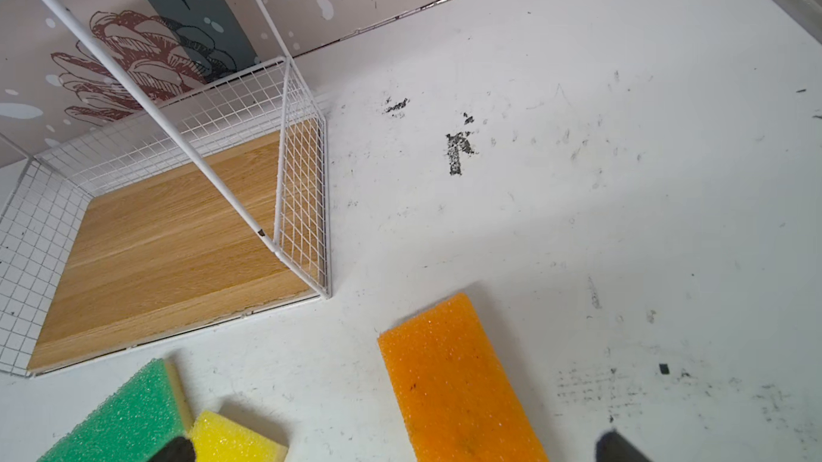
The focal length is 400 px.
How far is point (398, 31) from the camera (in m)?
0.481
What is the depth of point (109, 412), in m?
0.308
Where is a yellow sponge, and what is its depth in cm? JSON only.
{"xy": [239, 459], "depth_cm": 25.9}
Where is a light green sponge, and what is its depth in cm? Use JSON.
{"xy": [96, 456], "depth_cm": 29.2}
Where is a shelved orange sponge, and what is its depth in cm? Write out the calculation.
Location: (482, 459)
Opposite edges: (411, 441), (514, 391)
Size in pixels = sqrt((514 - 411)^2 + (441 - 391)^2) = 114 px
True size: about 6.7 cm
Depth = focal length * true size / size in pixels = 400 * 6.7 / 114 = 23.5 cm
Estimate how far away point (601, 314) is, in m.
0.259
